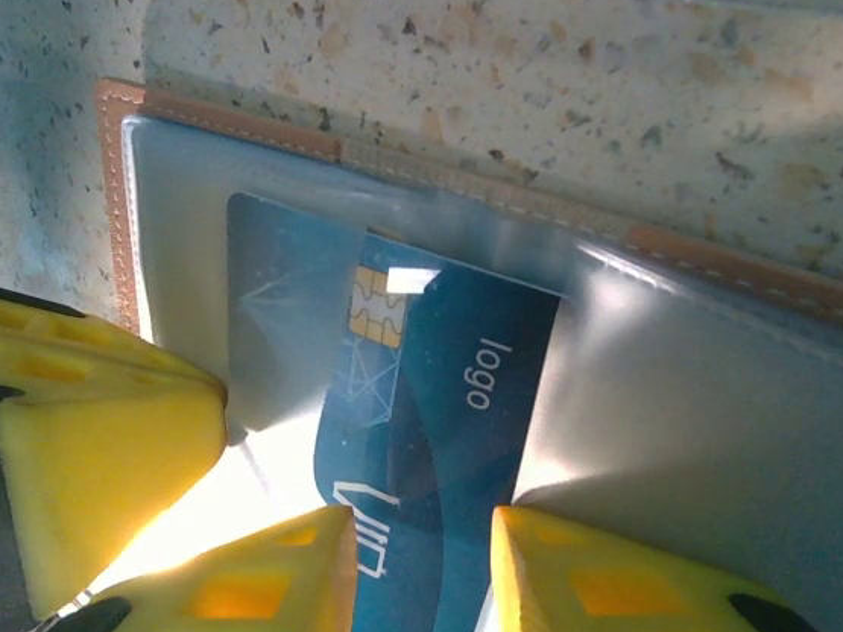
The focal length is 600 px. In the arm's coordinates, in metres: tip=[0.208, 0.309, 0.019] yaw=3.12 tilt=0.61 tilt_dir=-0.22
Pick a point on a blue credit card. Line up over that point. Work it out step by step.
Blue credit card: pixel (459, 385)
Where the gripper would land: (445, 514)
Error right in the picture ≈ 0.002 m
Error up in the picture ≈ 0.025 m
Picture right, in the arm's axes = (cos(yaw), sin(yaw)) = (cos(3.12), sin(3.12)) = (-1.000, 0.022)
Picture up, in the arm's axes = (-sin(yaw), cos(yaw)) = (-0.022, -1.000)
Move = error right × picture right + error up × picture up = 0.002 × (-1.000, 0.022) + 0.025 × (-0.022, -1.000) = (-0.003, -0.025) m
New position = tip + move = (0.208, 0.309) + (-0.003, -0.025) = (0.205, 0.284) m
Length of the move = √((-0.003)² + (-0.025)²) = 0.025 m
Already lined up (within 0.02 m)? 0.025 ≥ 0.02, so no
